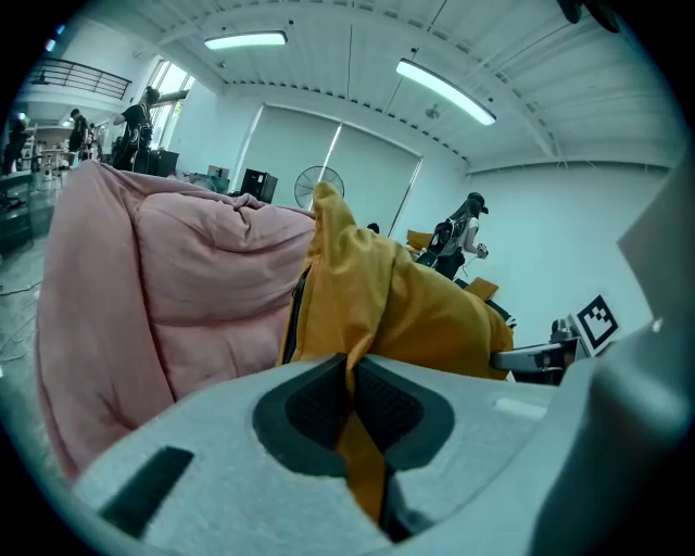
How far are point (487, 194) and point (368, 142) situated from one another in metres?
2.462

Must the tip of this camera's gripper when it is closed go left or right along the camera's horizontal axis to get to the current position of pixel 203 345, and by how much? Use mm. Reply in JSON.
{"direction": "left", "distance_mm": 250}

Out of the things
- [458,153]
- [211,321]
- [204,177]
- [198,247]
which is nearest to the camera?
[198,247]

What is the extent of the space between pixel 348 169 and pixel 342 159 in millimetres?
247

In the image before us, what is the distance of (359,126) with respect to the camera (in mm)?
2516

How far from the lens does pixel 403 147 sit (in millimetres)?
2699

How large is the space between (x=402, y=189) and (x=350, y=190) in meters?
1.099

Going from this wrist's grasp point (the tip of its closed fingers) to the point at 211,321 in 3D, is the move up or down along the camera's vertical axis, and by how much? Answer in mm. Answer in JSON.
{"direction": "down", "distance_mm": 34}

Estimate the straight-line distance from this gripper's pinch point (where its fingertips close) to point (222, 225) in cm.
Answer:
28.3

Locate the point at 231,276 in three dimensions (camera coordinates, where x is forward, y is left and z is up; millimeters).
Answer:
(254, 200, -7)

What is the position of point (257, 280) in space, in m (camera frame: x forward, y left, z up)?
(0.293, 0.169, -0.016)

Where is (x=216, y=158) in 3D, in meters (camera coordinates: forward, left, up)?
(2.502, 2.743, 2.442)

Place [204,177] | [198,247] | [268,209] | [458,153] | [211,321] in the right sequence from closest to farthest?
1. [198,247]
2. [211,321]
3. [268,209]
4. [204,177]
5. [458,153]

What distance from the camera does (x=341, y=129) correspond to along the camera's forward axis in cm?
264.2

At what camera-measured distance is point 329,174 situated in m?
2.349

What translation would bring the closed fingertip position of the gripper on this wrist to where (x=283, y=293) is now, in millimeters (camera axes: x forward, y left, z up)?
(226, 140, 8)

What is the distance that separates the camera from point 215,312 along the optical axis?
23.8 centimetres

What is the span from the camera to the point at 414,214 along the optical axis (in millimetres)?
3197

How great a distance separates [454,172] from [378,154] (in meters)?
1.686

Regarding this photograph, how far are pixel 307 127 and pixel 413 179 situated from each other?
7.875 ft

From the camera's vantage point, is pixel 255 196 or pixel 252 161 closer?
pixel 255 196

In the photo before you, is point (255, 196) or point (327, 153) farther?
point (327, 153)

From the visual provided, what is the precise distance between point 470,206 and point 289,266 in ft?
5.835

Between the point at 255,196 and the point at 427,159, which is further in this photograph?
the point at 427,159

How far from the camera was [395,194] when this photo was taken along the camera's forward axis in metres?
3.167

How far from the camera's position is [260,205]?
1.034ft

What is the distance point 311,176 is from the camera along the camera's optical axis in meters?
2.257
